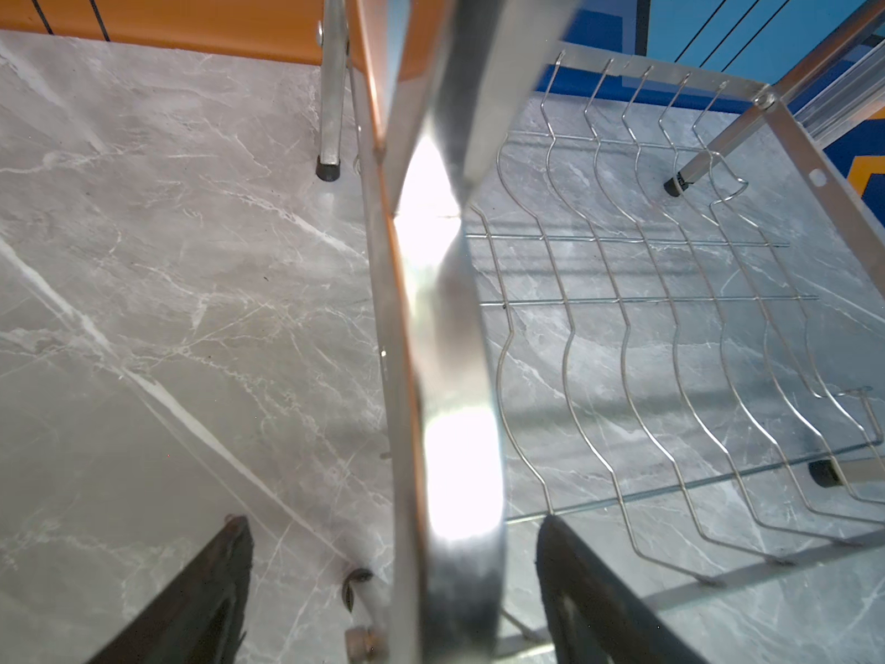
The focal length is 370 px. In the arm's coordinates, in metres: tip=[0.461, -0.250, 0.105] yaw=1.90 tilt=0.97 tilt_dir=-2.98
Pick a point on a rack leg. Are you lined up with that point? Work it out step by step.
Rack leg: at (327, 141)
Where the gripper would land if it went straight down: (393, 541)
Gap right in the picture ~ -0.028 m
Gap up in the picture ~ 0.204 m
Picture right, in the arm's axes = (cos(yaw), sin(yaw)) = (cos(1.90), sin(1.90)) = (-0.323, 0.946)
Picture up, in the arm's axes = (-sin(yaw), cos(yaw)) = (-0.946, -0.323)
Move = gap right * picture right + gap up * picture up = -0.028 * (-0.323, 0.946) + 0.204 * (-0.946, -0.323) = (-0.184, -0.092) m
Goal = tip + move = (0.461, -0.250) + (-0.184, -0.092) = (0.277, -0.342) m
Length of the move = sqrt((-0.184)**2 + (-0.092)**2) = 0.206 m
Lined up (within 0.02 m)? 0.206 >= 0.02, so no
